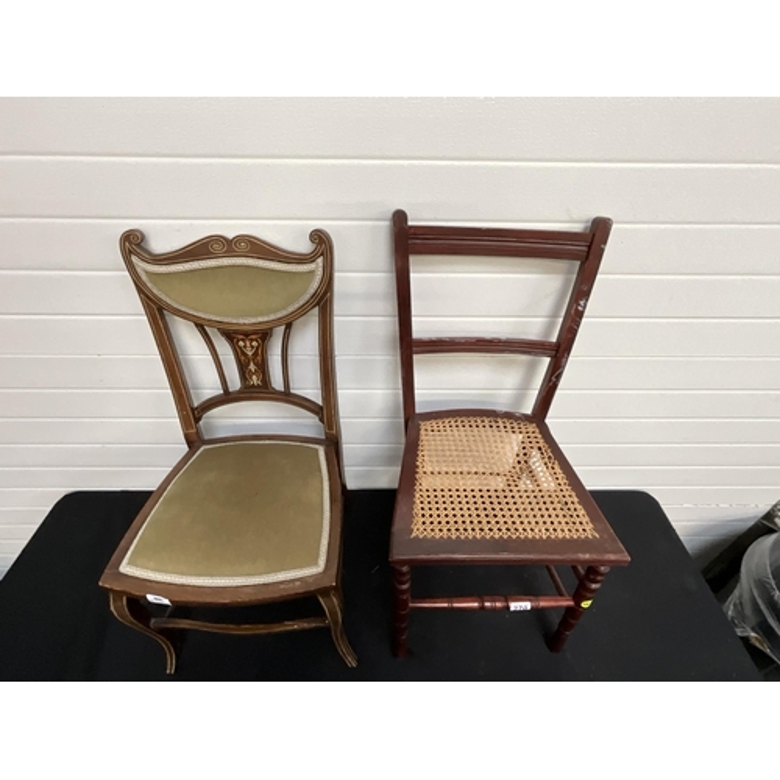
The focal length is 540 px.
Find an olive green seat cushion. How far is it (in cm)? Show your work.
Position in the image: (239, 518)
Endpoints: (120, 567), (328, 484)
Span in the image = sqrt((328 - 120)**2 + (567 - 484)**2) = 224 px
Real span ~ 39.1 cm
Depth = focal length * real span / span in the image = 540 * 39.1 / 224 = 94.3 cm
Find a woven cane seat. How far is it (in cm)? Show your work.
Position in the image: (492, 482)
Endpoints: (417, 460), (587, 515)
Span in the image = sqrt((587 - 417)**2 + (515 - 460)**2) = 179 px
Real span ~ 32.2 cm
Depth = focal length * real span / span in the image = 540 * 32.2 / 179 = 97.1 cm
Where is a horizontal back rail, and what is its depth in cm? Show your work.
Position in the image: (485, 347)
Endpoints: (412, 345), (557, 347)
Span in the image = sqrt((557 - 412)**2 + (347 - 345)**2) = 145 px
Real span ~ 27.5 cm
Depth = focal length * real span / span in the image = 540 * 27.5 / 145 = 102.4 cm
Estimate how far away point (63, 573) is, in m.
1.236
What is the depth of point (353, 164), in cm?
88.5
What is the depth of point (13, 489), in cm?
131.5
